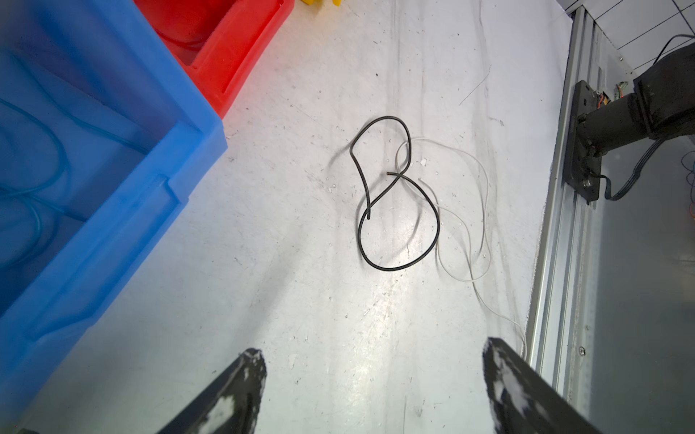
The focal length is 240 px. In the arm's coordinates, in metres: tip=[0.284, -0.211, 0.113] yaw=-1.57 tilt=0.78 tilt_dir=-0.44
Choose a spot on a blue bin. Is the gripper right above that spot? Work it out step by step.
Blue bin: at (112, 136)
Where the gripper would land: (310, 319)
Offset right in the image: about -0.126 m
Offset up in the image: about 0.107 m
Image right, in the arm's axes = (cos(yaw), sin(yaw)) = (cos(-1.57), sin(-1.57)) = (0.001, -1.000)
Image up, in the arm's axes = (-sin(yaw), cos(yaw)) = (1.000, 0.001)
Move = offset right * image right + offset up * image up = -0.126 * (0.001, -1.000) + 0.107 * (1.000, 0.001) = (0.107, 0.126) m
New position = tip + move = (0.284, -0.211) + (0.107, 0.126) = (0.391, -0.085) m
Length of the move = sqrt(0.107^2 + 0.126^2) = 0.165 m
Lined up (within 0.02 m)? 0.165 >= 0.02, so no
